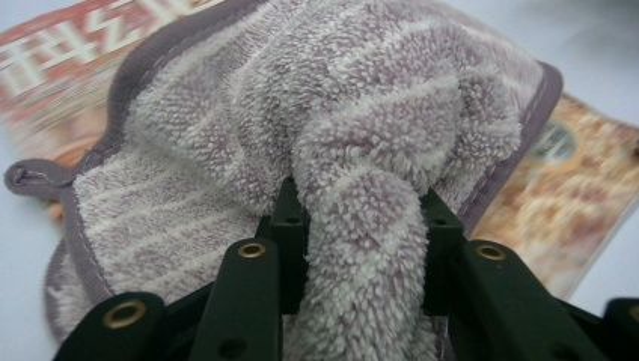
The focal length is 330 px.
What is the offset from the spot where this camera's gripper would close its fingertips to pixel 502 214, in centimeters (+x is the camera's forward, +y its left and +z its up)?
(0.1, -5.5, -0.4)

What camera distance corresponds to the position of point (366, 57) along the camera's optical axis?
0.087 m

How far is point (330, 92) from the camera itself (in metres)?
0.087

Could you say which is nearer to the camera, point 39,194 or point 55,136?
point 39,194

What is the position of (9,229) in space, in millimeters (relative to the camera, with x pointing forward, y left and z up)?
(123, 117, -18)

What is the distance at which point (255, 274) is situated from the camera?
6.2 centimetres

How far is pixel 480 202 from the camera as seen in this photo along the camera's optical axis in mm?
104

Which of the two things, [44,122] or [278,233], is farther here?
[44,122]

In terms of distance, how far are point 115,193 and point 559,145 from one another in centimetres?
17.0

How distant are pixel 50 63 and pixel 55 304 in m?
0.141

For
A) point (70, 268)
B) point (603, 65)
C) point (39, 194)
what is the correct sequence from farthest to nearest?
point (603, 65) → point (39, 194) → point (70, 268)

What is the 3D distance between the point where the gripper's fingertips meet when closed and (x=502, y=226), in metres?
0.056

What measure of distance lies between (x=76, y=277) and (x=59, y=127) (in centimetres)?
9.0

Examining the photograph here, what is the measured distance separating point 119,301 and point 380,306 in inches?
1.90

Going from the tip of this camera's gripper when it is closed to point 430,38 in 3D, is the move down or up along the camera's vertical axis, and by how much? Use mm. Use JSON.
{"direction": "up", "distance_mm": 46}

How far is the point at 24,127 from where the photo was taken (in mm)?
148

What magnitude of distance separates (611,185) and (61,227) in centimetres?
20.1

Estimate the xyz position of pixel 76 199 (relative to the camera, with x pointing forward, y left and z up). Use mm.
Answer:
(108, 81, -6)

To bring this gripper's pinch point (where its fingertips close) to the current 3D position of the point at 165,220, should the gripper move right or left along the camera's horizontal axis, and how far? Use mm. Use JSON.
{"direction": "left", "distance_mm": 59}

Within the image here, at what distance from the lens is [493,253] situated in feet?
0.232

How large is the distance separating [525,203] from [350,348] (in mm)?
95

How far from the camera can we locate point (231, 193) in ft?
0.340

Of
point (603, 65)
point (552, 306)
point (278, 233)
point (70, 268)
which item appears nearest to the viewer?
point (552, 306)

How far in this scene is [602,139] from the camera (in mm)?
131

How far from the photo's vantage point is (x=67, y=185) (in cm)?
11.2

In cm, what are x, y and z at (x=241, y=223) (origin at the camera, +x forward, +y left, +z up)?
(10.2, 2.4, -1.3)

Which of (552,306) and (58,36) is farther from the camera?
(58,36)
